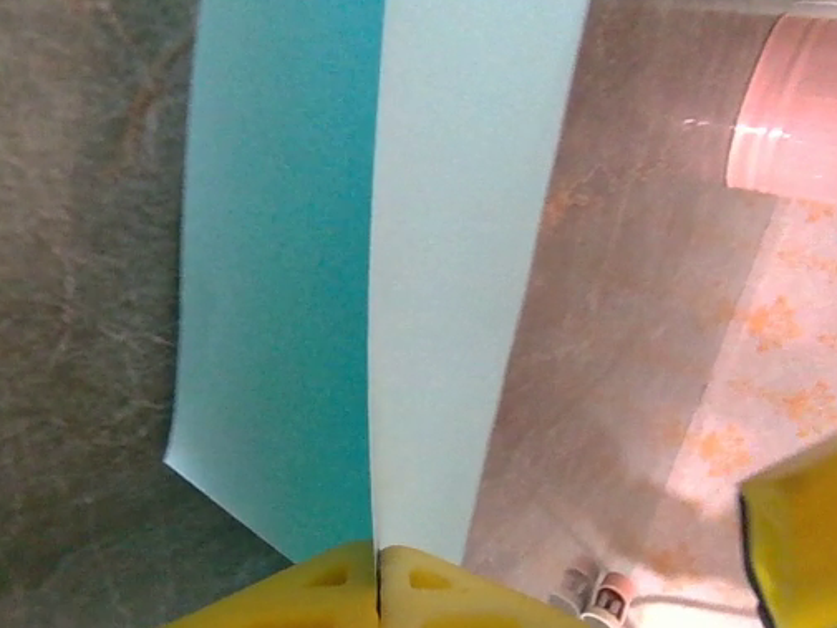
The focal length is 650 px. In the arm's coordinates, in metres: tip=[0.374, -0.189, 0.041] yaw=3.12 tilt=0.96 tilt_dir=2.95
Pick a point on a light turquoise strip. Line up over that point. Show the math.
Light turquoise strip: pixel (270, 428)
Spot straight below the gripper: (284, 515)
Offset right in the picture ≈ 0.002 m
Offset up in the picture ≈ 0.016 m
Picture right, in the arm's axes = (cos(yaw), sin(yaw)) = (cos(3.12), sin(3.12)) = (-1.000, 0.022)
Picture up, in the arm's axes = (-sin(yaw), cos(yaw)) = (-0.022, -1.000)
Move = offset right * picture right + offset up * picture up = 0.002 * (-1.000, 0.022) + 0.016 * (-0.022, -1.000) = (-0.002, -0.016) m
Target = tip + move = (0.374, -0.189) + (-0.002, -0.016) = (0.372, -0.205) m
Distance to move = sqrt((-0.002)^2 + (-0.016)^2) = 0.016 m
Lined up already (within 0.02 m)? 0.016 < 0.02, so yes
